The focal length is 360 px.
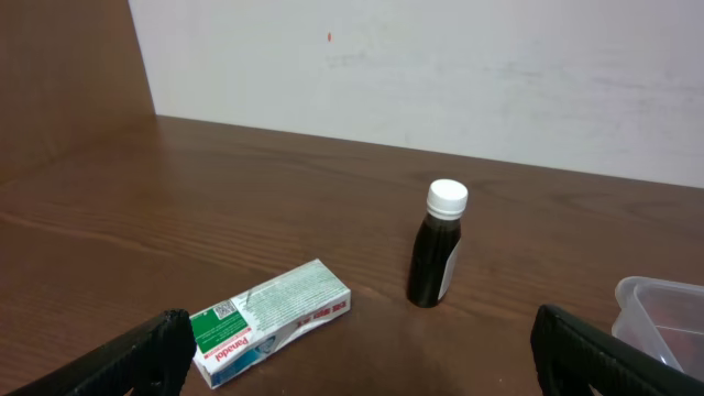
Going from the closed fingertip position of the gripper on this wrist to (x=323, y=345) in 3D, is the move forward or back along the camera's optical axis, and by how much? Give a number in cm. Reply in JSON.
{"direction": "forward", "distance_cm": 18.6}

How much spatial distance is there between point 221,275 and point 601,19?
22.00 inches

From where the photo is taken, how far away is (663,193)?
20.66 inches

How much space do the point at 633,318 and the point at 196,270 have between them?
1.121 ft

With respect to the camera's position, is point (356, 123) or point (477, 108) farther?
point (356, 123)

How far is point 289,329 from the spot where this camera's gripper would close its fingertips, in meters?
0.190

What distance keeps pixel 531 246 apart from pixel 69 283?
46.9cm

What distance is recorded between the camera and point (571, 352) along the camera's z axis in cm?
7.7

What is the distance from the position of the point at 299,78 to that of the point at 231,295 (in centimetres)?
39.8

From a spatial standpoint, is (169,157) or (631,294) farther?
(169,157)

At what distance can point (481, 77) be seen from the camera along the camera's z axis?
530 millimetres

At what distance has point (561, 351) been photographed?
0.266 feet

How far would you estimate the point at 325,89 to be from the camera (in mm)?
595

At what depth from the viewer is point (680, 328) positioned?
0.222 m

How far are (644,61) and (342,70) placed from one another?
420 millimetres

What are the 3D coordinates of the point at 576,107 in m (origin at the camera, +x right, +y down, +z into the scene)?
(0.326, -0.135, 0.520)

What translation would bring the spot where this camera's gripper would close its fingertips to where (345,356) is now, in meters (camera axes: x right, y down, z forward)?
(-0.006, 0.088, 0.179)

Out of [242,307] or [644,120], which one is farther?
[644,120]

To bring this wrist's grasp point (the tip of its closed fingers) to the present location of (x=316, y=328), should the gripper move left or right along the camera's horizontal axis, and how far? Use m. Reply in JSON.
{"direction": "left", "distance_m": 0.031}

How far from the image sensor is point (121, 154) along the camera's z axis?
0.554 metres

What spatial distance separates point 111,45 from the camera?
0.585 m

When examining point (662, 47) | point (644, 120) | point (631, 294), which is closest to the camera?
point (631, 294)

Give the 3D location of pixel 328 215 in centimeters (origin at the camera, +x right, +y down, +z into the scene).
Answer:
(-3.2, 2.0, 43.7)

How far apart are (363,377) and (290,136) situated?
1.529 feet

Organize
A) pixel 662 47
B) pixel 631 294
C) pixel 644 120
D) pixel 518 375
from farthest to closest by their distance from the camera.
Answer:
1. pixel 644 120
2. pixel 662 47
3. pixel 518 375
4. pixel 631 294

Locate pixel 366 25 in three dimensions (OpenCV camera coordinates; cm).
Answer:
(1.8, -25.8, 53.0)

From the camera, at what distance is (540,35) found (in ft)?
1.595
